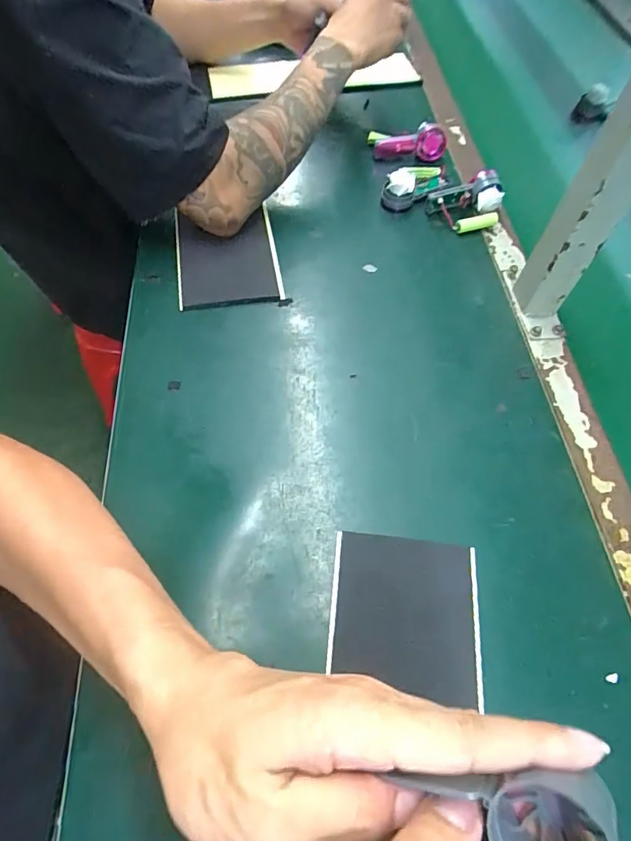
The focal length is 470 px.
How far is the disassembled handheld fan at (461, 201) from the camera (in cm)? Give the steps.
Edge pixels: (426, 214), (501, 184)
Actual size ≈ 9.4 cm
Apparent size = sqrt((501 - 426)^2 + (214 - 184)^2) = 81 px
Distance = focal length * actual size / apparent size = 470 * 9.4 / 81 = 54.5 cm
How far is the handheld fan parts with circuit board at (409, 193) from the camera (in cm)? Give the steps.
Edge pixels: (381, 207), (440, 168)
Actual size ≈ 8.6 cm
Apparent size = sqrt((440 - 381)^2 + (207 - 168)^2) = 71 px
Distance = focal length * actual size / apparent size = 470 * 8.6 / 71 = 56.9 cm
